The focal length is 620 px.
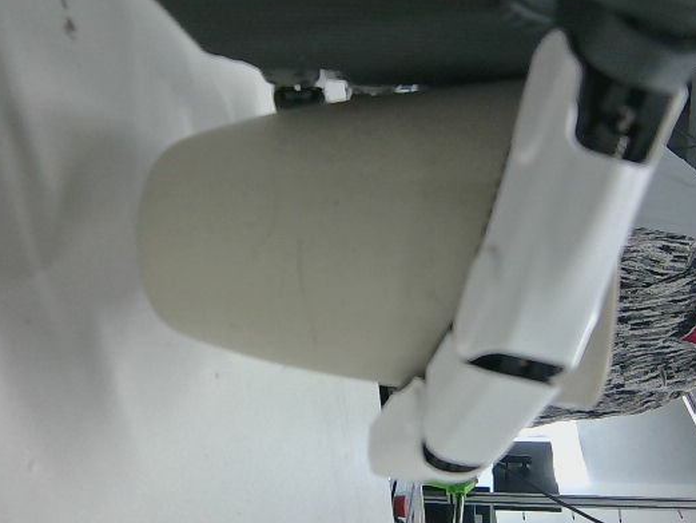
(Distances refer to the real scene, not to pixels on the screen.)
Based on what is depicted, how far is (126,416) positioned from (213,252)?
0.275 feet

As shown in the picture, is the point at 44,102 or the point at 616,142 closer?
the point at 616,142

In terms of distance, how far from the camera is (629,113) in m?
0.068

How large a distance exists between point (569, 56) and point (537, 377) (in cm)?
4.4

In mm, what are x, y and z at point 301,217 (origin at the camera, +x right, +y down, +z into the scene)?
(-9, -8, 119)

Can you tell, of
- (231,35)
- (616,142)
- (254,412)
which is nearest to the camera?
(616,142)

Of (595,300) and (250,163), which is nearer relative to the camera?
(595,300)

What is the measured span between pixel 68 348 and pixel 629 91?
148 millimetres

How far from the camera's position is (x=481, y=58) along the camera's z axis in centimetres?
9.3

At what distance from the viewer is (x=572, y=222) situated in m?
0.074

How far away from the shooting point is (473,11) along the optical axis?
74 millimetres

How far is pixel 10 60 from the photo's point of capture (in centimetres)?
14.6

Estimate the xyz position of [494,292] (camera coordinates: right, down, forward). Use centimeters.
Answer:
(2.0, 0.4, 8.3)

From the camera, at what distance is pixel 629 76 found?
66 millimetres

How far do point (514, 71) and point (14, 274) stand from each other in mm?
119

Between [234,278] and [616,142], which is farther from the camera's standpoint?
[234,278]

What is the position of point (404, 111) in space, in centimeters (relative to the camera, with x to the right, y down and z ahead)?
(1.1, -2.8, 11.6)

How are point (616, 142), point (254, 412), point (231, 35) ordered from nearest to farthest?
1. point (616, 142)
2. point (231, 35)
3. point (254, 412)

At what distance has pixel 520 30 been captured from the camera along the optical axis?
0.080 metres

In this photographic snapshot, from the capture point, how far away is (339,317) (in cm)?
11.7

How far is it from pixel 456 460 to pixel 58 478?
0.355 ft

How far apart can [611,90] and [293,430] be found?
291 millimetres

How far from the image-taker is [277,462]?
12.12 inches
